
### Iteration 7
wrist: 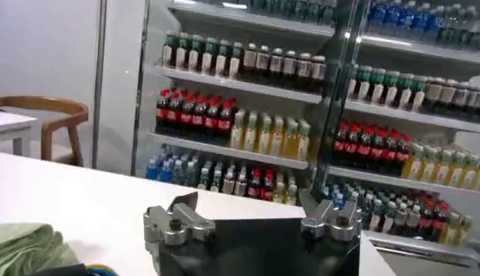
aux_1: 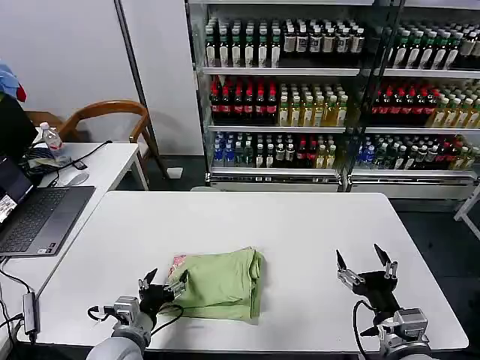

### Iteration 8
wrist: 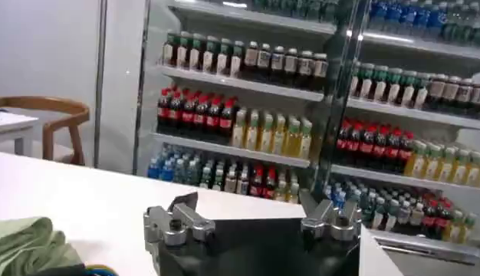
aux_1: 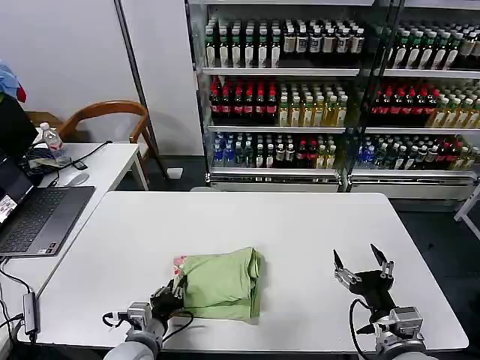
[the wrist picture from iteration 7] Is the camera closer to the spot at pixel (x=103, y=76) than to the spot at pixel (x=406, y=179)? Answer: nope
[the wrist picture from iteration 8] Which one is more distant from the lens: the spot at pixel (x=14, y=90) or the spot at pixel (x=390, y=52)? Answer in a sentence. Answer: Given the spot at pixel (x=14, y=90) and the spot at pixel (x=390, y=52), the farther one from the lens is the spot at pixel (x=14, y=90).
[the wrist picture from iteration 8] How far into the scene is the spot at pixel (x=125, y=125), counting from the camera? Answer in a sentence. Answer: The z-distance from the camera to the spot at pixel (x=125, y=125) is 2.01 meters.
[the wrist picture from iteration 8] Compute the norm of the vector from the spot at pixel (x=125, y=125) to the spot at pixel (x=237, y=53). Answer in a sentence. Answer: A string stretched from the spot at pixel (x=125, y=125) to the spot at pixel (x=237, y=53) would measure 1.17 meters.
